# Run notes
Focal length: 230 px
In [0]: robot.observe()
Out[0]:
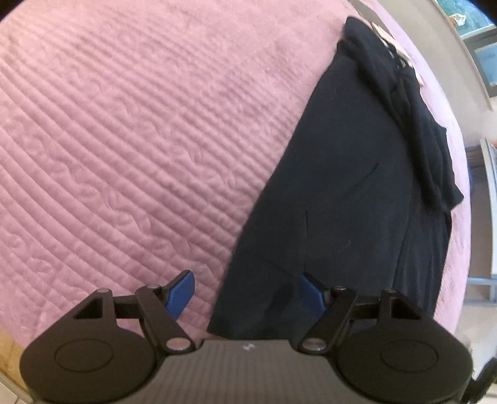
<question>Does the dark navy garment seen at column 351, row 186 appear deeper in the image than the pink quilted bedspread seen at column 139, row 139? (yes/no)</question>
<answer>yes</answer>
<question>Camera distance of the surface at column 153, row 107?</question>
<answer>approximately 0.149m</answer>
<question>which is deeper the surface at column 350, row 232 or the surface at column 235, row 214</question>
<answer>the surface at column 350, row 232</answer>
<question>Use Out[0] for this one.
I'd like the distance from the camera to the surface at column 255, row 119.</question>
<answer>approximately 0.189m</answer>
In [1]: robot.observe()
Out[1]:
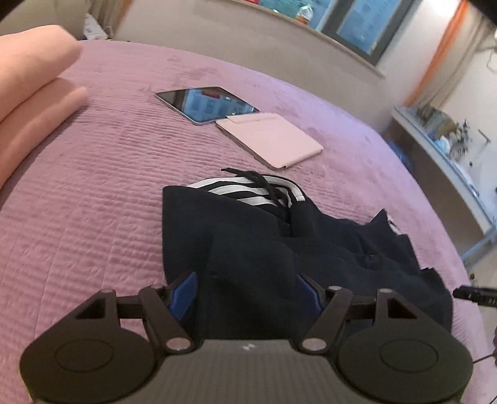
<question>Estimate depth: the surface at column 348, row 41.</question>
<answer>approximately 1.371m</answer>
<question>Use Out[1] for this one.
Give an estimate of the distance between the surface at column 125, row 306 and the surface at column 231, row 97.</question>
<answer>approximately 0.525m</answer>
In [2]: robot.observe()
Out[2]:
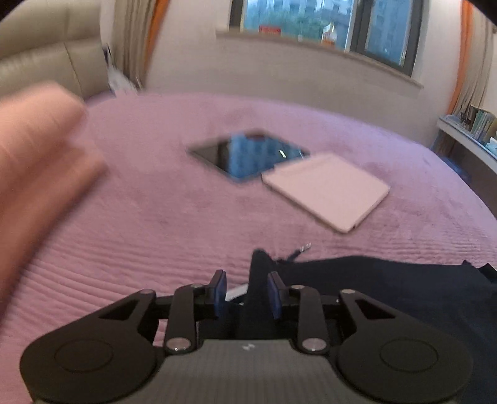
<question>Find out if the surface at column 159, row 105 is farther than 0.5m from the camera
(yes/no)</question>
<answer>yes</answer>
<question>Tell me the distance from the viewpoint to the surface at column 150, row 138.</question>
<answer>approximately 0.394m</answer>
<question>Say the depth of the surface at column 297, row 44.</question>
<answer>approximately 1.234m</answer>
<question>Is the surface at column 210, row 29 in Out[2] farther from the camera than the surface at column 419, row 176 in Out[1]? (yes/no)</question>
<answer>no</answer>
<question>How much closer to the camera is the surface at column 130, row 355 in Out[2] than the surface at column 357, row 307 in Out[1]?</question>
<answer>0.037m</answer>
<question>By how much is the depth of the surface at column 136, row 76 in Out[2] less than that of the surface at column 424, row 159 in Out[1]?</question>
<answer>0.488m</answer>
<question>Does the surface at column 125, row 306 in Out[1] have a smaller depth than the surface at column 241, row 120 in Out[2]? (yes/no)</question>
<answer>yes</answer>
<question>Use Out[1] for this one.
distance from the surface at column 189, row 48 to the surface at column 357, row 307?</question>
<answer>approximately 1.767m</answer>
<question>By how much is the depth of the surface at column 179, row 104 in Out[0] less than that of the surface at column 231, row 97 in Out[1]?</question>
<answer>0.335m</answer>
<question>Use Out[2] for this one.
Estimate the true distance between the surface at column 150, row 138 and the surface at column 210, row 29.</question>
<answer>approximately 1.372m</answer>
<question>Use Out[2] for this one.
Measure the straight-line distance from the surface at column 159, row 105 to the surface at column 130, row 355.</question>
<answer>approximately 0.716m</answer>
